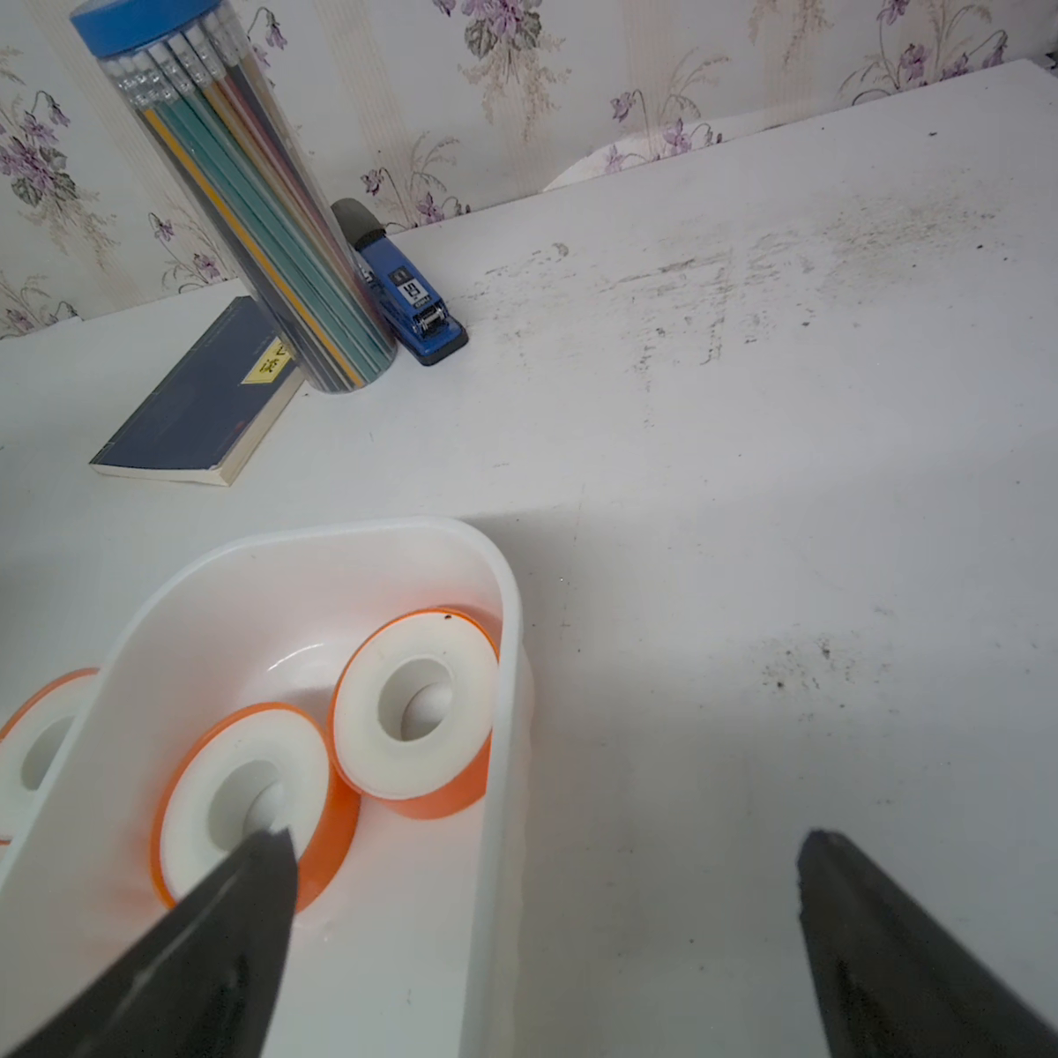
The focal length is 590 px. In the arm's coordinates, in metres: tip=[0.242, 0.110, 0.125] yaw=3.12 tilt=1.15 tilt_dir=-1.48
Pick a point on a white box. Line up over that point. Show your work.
White box: at (400, 964)
Going straight down, the gripper lands at: (633, 949)
Offset right in the image ≈ -0.077 m
Offset up in the image ≈ -0.003 m
Image right, in the arm's axes = (cos(yaw), sin(yaw)) = (cos(3.12), sin(3.12)) = (-1.000, 0.022)
Image up, in the arm's axes = (-sin(yaw), cos(yaw)) = (-0.022, -1.000)
Move = offset right × image right + offset up × image up = -0.077 × (-1.000, 0.022) + (-0.003) × (-0.022, -1.000) = (0.077, 0.001) m
New position = tip + move = (0.242, 0.110) + (0.077, 0.001) = (0.319, 0.111) m
Distance to move = √(0.077² + 0.001²) = 0.077 m
Lined up before moving (within 0.02 m)? 0.077 ≥ 0.02, so no
